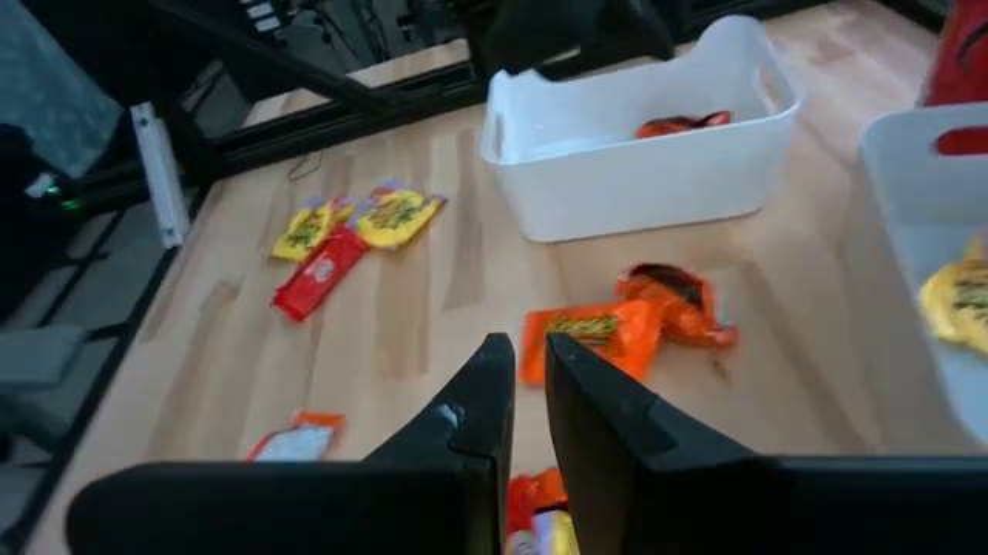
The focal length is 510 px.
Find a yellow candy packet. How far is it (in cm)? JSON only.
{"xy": [311, 225], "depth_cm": 44.8}
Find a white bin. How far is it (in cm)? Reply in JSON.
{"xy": [595, 182], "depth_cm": 32.6}
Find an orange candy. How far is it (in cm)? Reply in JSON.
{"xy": [615, 326], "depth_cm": 28.7}
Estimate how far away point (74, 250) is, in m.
2.227
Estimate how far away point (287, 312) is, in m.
0.385
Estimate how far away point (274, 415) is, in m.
0.340
